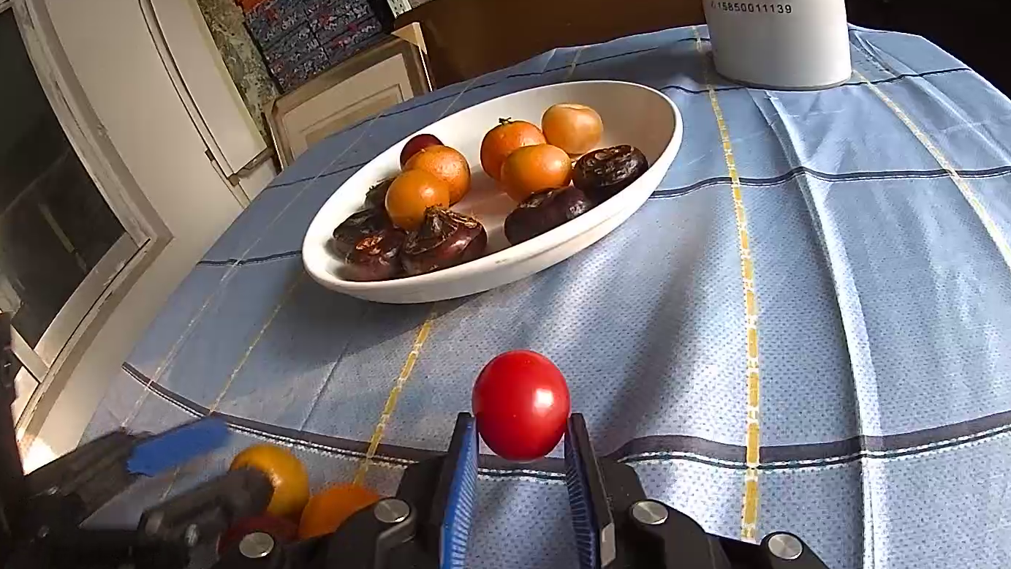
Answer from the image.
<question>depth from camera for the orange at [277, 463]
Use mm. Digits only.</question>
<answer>146</answer>
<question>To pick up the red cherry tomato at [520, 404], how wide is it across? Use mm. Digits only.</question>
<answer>26</answer>
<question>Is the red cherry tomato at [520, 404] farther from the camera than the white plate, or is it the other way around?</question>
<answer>white plate</answer>
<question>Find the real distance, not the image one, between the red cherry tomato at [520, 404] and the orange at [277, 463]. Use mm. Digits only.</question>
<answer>103</answer>
